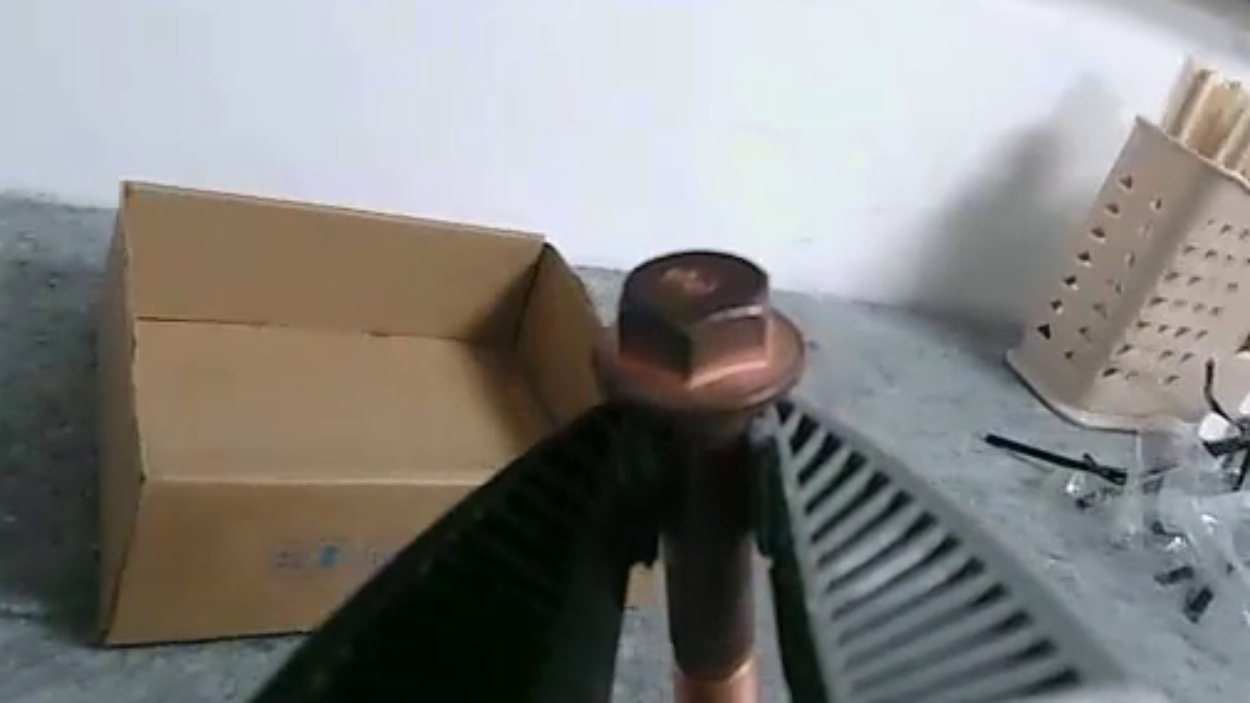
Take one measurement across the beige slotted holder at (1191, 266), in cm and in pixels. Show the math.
Physical size ~ 15.3 cm
Edges: (1113, 426), (1248, 181)
Size in pixels = sqrt((1248 - 1113)**2 + (426 - 181)**2) = 280 px
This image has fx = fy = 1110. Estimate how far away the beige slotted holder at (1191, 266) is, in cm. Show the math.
Distance = focal length * physical size / size in pixels = 1110 * 15.3 / 280 = 60.7 cm
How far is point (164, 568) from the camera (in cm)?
25.8
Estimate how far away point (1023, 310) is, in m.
0.719
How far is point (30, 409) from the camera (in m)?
0.320
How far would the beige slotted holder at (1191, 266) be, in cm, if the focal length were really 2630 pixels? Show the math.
Distance = focal length * physical size / size in pixels = 2630 * 15.3 / 280 = 143.7 cm
